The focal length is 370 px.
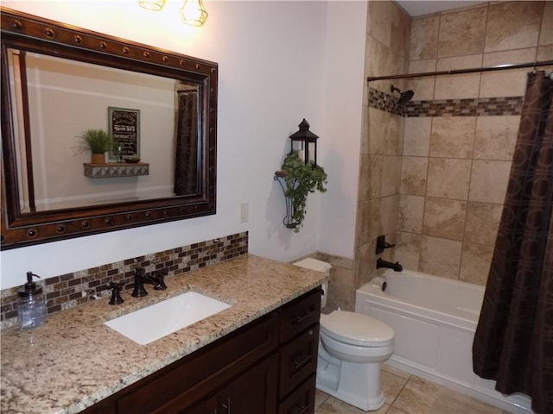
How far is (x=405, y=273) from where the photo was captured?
325cm

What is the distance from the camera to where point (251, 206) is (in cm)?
221

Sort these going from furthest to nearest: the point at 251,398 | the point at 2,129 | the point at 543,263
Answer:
the point at 543,263
the point at 251,398
the point at 2,129

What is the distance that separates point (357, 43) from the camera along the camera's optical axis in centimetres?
253

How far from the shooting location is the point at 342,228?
8.94ft

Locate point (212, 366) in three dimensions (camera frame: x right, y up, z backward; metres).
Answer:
(-0.22, -0.56, -1.30)

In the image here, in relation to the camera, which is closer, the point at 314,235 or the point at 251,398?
the point at 251,398

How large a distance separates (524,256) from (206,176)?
179cm

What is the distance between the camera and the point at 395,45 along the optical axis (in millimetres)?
2920

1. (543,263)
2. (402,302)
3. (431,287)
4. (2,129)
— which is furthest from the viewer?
(431,287)

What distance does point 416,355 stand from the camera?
8.61 feet

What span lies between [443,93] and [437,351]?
200 centimetres

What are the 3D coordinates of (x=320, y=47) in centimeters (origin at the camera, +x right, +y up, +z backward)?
(31, 112, -262)

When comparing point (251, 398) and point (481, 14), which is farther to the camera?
point (481, 14)

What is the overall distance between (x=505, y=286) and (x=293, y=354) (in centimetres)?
136

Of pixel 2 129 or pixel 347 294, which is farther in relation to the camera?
pixel 347 294

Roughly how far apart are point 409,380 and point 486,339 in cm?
63

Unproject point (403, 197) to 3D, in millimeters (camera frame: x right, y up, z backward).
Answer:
(1132, 81, -3305)

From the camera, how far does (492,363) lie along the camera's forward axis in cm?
227

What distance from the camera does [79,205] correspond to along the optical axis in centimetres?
139

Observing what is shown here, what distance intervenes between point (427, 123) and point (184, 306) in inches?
99.3

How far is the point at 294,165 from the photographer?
232 cm

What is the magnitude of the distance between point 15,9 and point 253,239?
1521 mm
